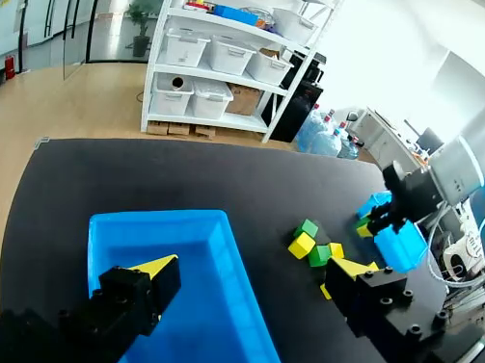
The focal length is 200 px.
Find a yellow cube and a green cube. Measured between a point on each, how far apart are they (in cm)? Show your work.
Yellow cube: pixel (304, 243), depth ≈ 32.3 cm
Green cube: pixel (318, 255), depth ≈ 32.0 cm
Offset in the image plane ≈ 3.6 cm
Depth offset = 32.3 − 32.0 = 0.3 cm
Straight-line distance = √(offset in the image plane² + depth offset²) = √(3.6² + 0.3²) = 3.6 cm
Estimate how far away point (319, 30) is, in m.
1.264
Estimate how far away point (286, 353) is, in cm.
21.1
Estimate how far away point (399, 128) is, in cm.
258.6
